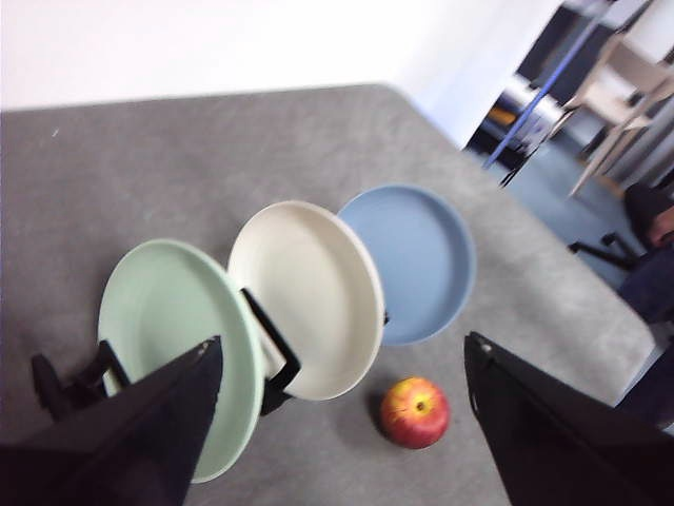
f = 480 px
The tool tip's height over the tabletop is 38.2 centimeters.
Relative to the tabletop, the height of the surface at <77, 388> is 2.6 centimeters.
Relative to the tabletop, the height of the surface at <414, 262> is 10.4 centimeters.
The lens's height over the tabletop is 48.6 centimeters.
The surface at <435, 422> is 5.7 centimeters above the tabletop.
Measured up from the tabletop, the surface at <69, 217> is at 0.0 centimeters.
